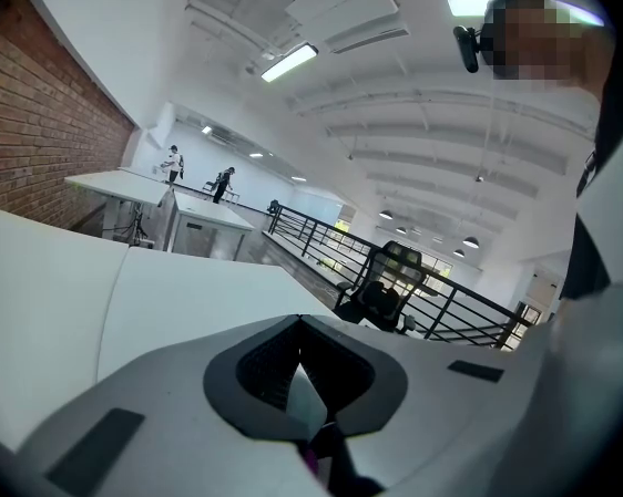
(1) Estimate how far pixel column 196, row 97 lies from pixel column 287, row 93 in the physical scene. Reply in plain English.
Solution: The vector from pixel column 287, row 93 to pixel column 196, row 97 has a length of 1.86 meters.
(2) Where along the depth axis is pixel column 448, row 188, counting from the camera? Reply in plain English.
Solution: The camera is separated from pixel column 448, row 188 by 4.30 meters.
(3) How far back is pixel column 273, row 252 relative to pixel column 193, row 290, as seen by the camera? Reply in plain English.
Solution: The depth offset of pixel column 273, row 252 relative to pixel column 193, row 290 is 3.06 meters.
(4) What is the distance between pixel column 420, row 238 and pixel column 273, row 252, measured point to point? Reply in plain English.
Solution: distance from pixel column 420, row 238 to pixel column 273, row 252 is roughly 5.08 meters
